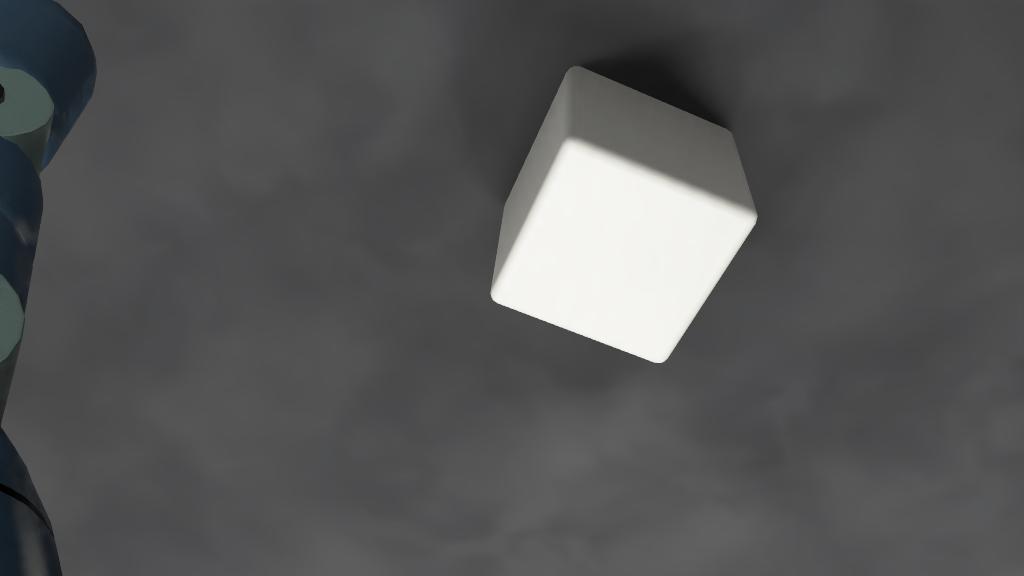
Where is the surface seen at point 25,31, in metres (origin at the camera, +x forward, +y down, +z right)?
(0.106, -0.029, -0.056)

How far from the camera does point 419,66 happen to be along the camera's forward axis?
0.565ft

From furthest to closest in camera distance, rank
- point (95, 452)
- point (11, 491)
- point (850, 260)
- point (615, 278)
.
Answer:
point (95, 452) > point (850, 260) > point (615, 278) > point (11, 491)

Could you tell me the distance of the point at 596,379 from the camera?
0.210 metres

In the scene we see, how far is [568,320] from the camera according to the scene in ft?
0.525

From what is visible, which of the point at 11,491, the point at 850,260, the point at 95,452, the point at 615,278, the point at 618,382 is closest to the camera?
the point at 11,491

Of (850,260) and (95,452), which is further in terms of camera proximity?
(95,452)

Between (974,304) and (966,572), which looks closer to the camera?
(974,304)

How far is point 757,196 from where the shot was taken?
182 mm

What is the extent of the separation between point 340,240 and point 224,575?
0.118 m

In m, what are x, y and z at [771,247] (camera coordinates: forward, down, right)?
(0.188, -0.008, 0.053)

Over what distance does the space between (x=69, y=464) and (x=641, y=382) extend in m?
0.147

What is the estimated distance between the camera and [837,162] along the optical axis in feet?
0.580

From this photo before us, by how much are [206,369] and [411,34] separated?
0.096m

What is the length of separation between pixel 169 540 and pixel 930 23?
22.0 centimetres

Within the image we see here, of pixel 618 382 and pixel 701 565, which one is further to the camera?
pixel 701 565

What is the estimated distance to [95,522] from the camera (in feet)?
0.816

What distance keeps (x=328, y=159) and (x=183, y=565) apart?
136 mm

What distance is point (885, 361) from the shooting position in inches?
7.94

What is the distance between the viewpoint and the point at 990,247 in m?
0.185

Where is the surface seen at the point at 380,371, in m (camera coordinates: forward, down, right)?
(0.213, 0.019, -0.030)

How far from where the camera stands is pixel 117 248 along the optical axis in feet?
0.654

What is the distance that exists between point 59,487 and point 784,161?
0.648ft
